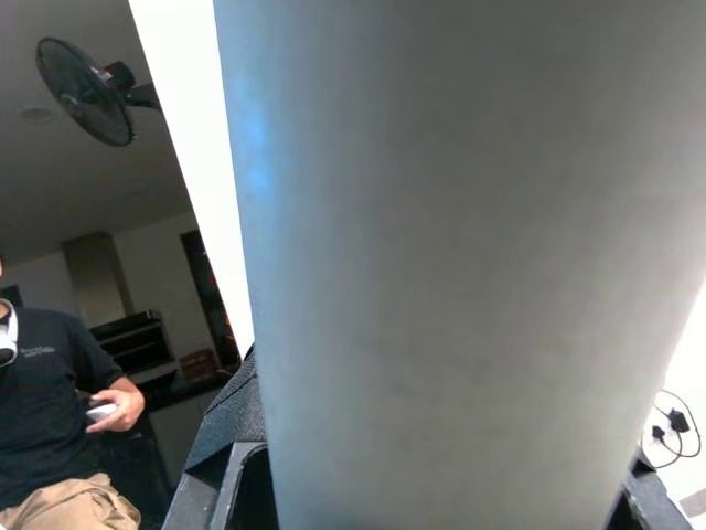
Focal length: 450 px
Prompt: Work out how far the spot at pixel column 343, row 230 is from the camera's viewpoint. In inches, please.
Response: 1.8 inches.

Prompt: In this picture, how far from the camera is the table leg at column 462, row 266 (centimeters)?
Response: 4.5 centimeters.

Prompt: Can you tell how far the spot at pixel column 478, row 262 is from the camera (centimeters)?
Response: 4.5 centimeters.

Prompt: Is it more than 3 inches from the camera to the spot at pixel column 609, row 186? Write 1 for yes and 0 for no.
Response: 0

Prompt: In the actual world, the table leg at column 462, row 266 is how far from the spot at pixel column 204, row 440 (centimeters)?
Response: 5.1 centimeters.

